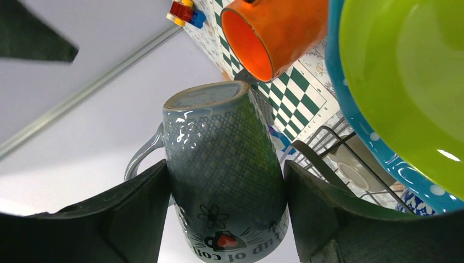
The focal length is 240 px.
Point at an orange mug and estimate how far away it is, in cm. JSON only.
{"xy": [274, 28], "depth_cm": 20.9}
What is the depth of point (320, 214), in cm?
9.1
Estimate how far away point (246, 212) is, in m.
0.110
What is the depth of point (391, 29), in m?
0.117
